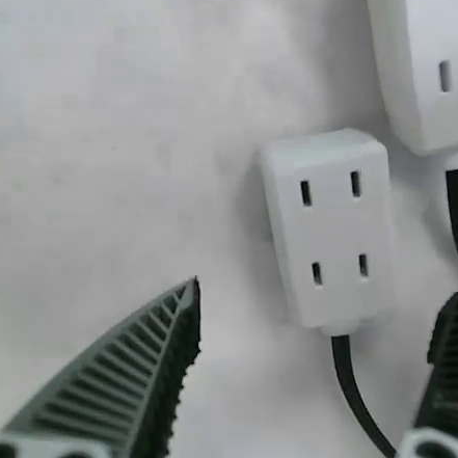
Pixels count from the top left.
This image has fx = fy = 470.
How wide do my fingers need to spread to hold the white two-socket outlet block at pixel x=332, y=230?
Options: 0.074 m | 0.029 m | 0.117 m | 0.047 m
0.029 m
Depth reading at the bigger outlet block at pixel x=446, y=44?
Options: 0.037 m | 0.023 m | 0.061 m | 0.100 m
0.100 m
